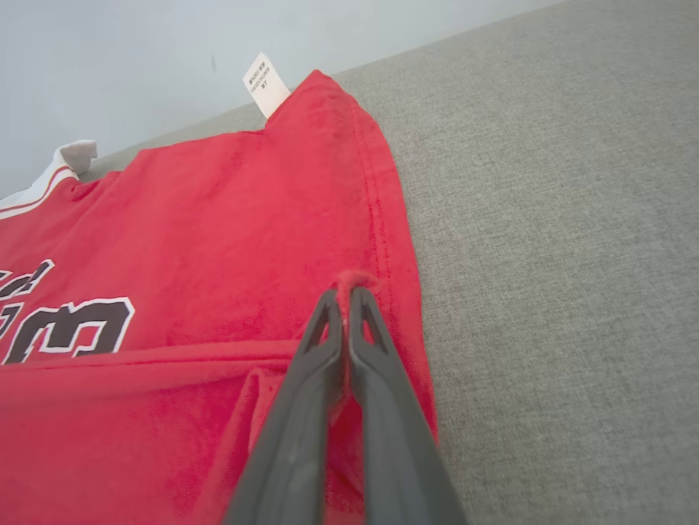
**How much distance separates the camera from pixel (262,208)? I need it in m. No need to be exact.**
The depth is 0.21 meters.

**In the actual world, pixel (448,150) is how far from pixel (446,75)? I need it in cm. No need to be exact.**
I'd say 9 centimeters.

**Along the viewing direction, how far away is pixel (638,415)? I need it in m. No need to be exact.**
0.10 meters, roughly.

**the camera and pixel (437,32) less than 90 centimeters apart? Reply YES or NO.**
YES

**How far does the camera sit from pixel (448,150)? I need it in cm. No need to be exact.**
The depth is 20 centimeters.

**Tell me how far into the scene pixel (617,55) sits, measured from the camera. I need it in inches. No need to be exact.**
About 9 inches from the camera.

